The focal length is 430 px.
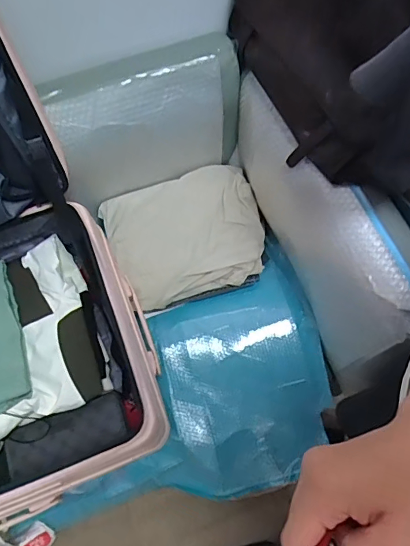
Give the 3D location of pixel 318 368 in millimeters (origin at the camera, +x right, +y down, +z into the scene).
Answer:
(216, 182, 820)

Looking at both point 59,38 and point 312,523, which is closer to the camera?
point 312,523

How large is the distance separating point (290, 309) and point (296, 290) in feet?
0.131

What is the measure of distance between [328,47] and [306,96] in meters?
0.067

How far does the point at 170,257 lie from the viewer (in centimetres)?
83.5

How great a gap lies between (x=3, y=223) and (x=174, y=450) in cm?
49.3

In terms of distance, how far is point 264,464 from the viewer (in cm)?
78.8

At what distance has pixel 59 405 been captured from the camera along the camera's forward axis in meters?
0.693

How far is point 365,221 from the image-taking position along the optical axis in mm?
608

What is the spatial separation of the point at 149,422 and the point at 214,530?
27.05 inches

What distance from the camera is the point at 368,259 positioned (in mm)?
597

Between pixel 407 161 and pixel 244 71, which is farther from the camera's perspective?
pixel 244 71

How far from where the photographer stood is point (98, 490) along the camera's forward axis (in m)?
0.769

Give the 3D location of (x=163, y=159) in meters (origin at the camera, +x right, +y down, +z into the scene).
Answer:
(-0.079, -0.219, 0.830)

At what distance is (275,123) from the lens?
0.707 meters

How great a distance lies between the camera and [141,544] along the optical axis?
105.4cm

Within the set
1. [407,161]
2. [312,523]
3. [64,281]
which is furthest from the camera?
[64,281]

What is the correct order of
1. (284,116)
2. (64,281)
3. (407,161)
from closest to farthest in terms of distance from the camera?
1. (407,161)
2. (284,116)
3. (64,281)

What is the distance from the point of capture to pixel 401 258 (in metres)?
0.582

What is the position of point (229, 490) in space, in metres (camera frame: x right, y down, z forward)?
(0.044, 0.386, 0.767)

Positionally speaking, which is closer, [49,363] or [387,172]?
[387,172]

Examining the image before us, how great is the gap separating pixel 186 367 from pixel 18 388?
0.291 m

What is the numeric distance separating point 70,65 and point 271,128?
51.8 cm
